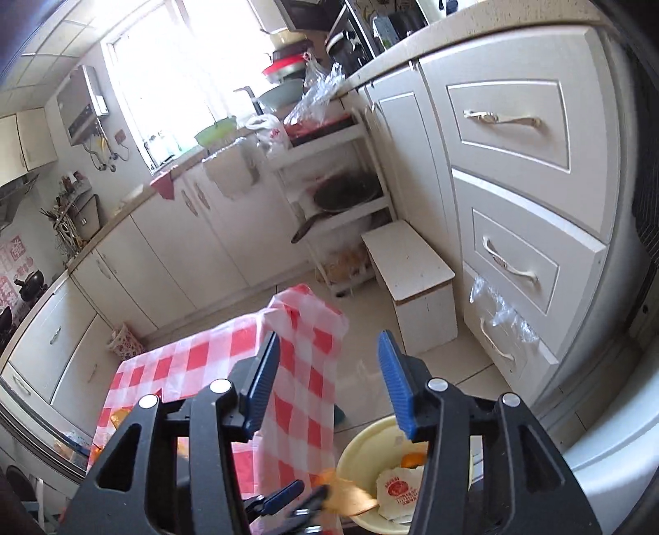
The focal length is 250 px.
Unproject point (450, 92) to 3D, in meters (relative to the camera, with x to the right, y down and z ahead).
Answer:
(0.185, -0.281, 0.279)

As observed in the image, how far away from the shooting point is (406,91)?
400mm

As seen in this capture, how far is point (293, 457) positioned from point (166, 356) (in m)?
0.341

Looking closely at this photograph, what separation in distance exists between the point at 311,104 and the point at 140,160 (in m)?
1.334

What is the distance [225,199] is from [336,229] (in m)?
0.507

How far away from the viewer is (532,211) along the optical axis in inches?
9.69

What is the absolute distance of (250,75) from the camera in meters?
1.098

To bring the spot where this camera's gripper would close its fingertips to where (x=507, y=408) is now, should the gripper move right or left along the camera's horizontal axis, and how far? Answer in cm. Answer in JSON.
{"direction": "right", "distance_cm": 5.4}

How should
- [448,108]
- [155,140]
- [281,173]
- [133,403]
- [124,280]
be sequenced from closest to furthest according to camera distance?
[448,108]
[133,403]
[281,173]
[124,280]
[155,140]

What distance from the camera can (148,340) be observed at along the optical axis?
4.414ft

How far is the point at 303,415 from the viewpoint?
401mm

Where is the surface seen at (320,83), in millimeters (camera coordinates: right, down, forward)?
(-31, -663, 690)

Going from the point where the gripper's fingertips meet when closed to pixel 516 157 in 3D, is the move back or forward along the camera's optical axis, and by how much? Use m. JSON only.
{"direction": "forward", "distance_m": 0.100}

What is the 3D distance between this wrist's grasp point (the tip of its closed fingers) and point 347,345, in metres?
0.761

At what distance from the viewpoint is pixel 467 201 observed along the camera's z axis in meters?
0.408

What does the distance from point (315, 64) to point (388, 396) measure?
1.314 meters

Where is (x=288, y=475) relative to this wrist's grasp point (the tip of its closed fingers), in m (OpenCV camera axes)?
(-0.058, 0.238, 0.136)

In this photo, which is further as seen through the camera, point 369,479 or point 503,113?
point 369,479

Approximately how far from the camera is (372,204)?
87.8cm

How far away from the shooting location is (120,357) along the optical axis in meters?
1.138

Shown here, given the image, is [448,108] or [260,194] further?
[260,194]

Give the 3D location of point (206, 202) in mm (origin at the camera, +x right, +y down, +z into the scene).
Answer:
(-539, -323, 993)

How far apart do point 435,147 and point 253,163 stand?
0.713m

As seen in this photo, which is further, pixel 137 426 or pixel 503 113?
pixel 503 113

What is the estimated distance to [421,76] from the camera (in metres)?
0.320

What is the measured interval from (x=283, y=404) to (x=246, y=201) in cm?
89.2

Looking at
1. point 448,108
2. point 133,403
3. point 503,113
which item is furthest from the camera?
point 133,403
